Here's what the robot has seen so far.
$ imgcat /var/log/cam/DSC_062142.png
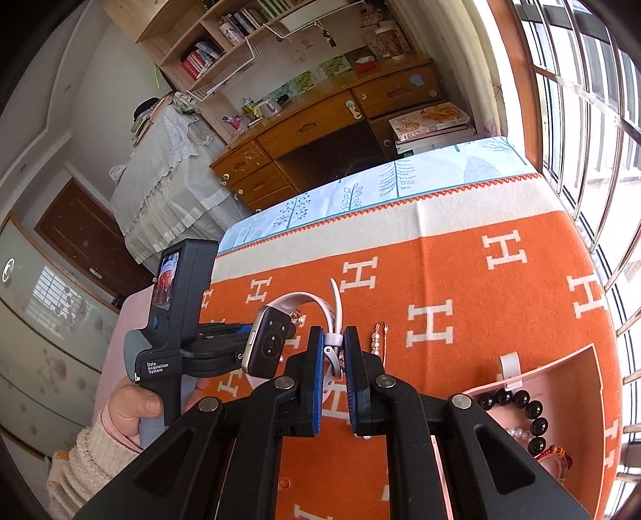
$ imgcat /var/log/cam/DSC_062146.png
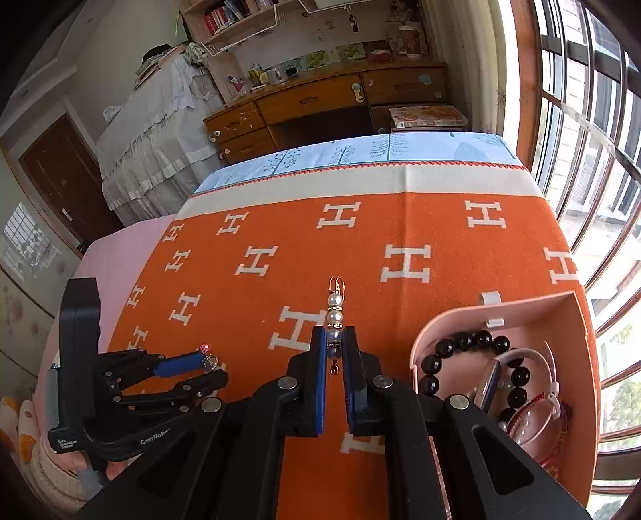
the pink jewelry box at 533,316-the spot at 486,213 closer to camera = the pink jewelry box at 533,316
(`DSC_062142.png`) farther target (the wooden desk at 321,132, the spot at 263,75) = the spot at 263,75
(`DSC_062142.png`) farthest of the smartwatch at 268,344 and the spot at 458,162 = the spot at 458,162
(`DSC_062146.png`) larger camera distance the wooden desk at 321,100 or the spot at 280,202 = the wooden desk at 321,100
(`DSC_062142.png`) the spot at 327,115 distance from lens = 0.859 meters
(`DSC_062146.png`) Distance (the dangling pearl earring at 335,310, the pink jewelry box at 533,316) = 0.151 meters
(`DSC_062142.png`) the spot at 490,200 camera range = 0.249 meters
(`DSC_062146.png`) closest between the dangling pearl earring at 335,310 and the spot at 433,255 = the dangling pearl earring at 335,310
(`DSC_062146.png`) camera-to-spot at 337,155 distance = 0.389 meters
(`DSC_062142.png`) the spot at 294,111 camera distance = 0.858 meters
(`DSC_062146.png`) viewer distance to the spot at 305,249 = 0.273 meters
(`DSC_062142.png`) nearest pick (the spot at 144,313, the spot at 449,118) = the spot at 449,118
